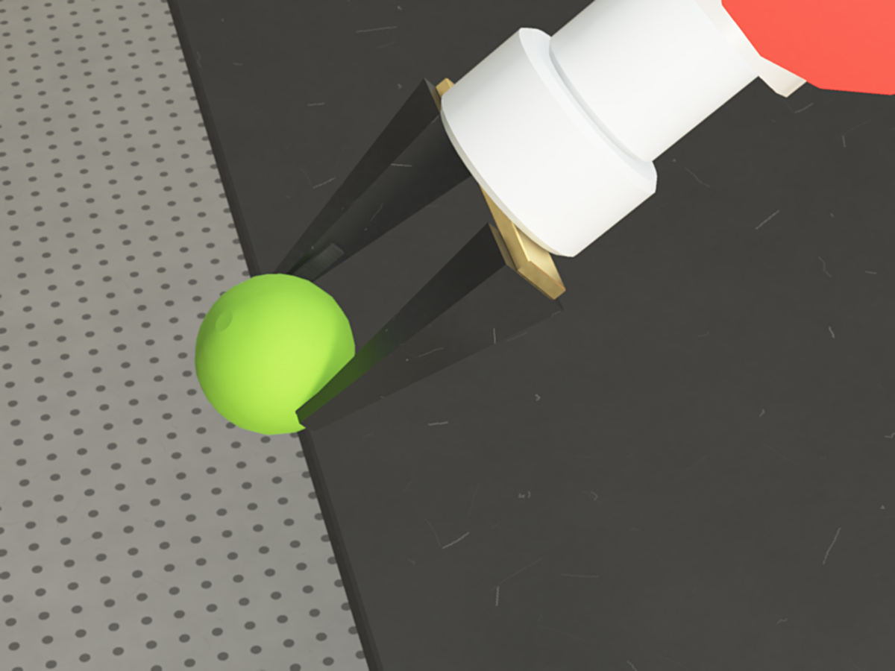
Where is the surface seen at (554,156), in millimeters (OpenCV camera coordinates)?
(36, -61, 694)

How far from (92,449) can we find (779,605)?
1070 millimetres

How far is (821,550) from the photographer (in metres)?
0.952

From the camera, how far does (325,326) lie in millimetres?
746

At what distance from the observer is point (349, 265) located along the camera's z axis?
3.668ft

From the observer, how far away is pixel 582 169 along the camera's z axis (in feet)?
2.283

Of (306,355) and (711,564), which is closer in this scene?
(306,355)

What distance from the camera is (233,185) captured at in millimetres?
1176

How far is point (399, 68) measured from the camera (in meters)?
1.269

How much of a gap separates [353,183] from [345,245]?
25 mm

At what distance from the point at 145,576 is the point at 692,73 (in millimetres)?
1161

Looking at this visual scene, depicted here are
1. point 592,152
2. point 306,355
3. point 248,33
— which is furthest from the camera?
point 248,33

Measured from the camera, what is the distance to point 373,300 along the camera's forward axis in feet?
3.592

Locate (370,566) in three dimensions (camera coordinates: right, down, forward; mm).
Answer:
(-36, 107, 946)

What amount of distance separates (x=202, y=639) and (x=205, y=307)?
43.9 cm

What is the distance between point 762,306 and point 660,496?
15.9 cm

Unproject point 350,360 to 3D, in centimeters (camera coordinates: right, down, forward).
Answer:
(-3.5, 0.9, 73.3)

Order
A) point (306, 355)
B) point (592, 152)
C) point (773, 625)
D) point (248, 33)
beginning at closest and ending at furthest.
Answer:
point (592, 152), point (306, 355), point (773, 625), point (248, 33)

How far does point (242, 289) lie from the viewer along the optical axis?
0.754 m

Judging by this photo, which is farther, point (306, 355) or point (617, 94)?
point (306, 355)

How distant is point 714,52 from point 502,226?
0.307ft

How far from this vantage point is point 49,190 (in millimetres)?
2193
